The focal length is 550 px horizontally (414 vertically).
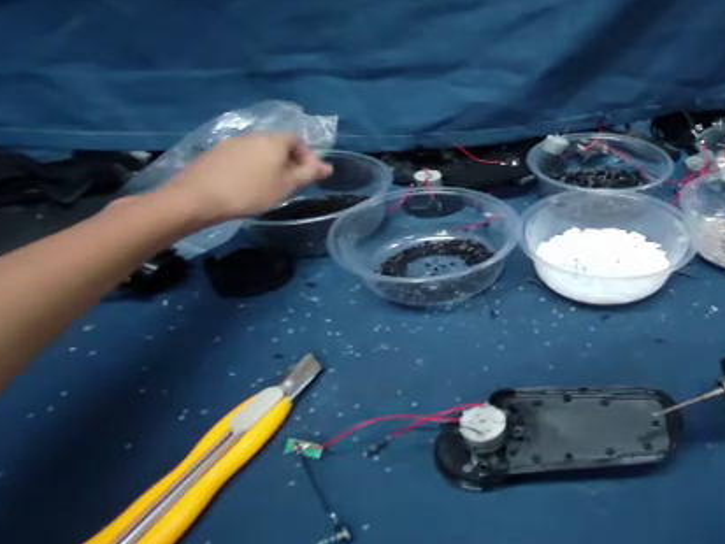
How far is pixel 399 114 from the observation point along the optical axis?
0.56 m

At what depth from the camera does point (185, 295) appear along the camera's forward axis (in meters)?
0.51

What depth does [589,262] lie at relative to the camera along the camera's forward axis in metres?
0.43

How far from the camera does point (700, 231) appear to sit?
16.96 inches

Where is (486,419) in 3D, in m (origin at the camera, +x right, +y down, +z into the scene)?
(0.065, 0.105, 0.307)

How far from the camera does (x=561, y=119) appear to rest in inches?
21.13

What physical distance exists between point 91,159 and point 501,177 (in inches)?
16.08

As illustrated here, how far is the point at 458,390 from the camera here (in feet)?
1.24

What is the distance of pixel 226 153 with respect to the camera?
42.2 centimetres

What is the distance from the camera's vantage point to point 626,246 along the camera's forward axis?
427mm

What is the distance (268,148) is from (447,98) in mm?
196

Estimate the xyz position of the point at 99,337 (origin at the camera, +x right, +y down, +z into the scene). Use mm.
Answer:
(-164, 55, 491)

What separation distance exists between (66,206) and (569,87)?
441mm

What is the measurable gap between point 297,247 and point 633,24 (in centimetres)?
40.4

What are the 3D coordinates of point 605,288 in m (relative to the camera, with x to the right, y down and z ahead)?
(0.176, 0.021, 0.394)

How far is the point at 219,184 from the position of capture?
0.40 metres
